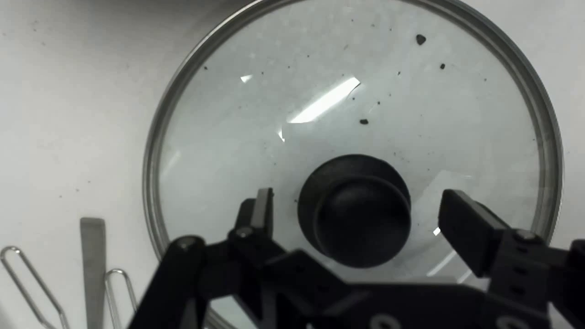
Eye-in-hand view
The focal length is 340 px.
How much distance separates the camera from the lid at (x=247, y=137)? Give it in millimeters. Roughly is fine.
=> 209
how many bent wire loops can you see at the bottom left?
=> two
Tell me the distance from the viewpoint to pixel (x=106, y=60). Give it in millimeters. Roughly is fine.
=> 205
Are the camera and pixel (x=332, y=129) less than 150 millimeters apart?
=> nope
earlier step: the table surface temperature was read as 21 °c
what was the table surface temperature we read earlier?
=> 21 °c
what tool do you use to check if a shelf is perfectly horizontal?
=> a spirit level
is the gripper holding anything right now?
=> no, its jaws are open
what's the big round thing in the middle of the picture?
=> it's a clear glass lid with a metal rim and a black knob.
